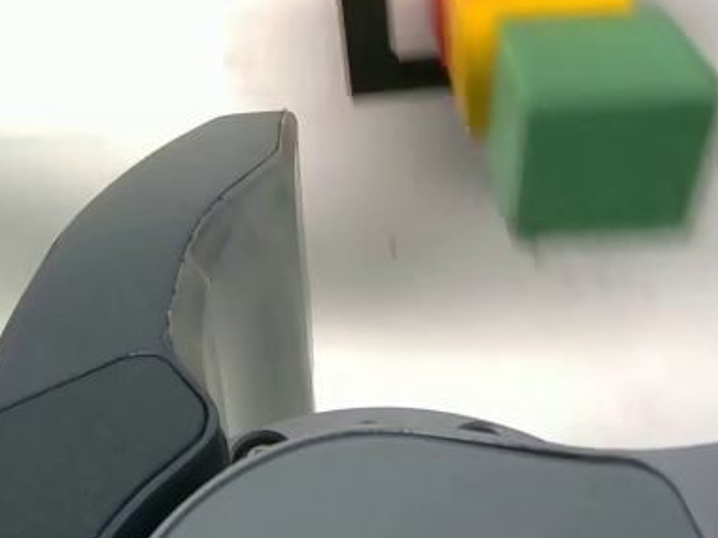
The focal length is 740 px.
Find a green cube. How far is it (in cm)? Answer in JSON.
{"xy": [605, 100], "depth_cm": 15.0}
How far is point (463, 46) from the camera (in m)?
0.186
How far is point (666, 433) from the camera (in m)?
0.402
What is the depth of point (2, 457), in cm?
6.8
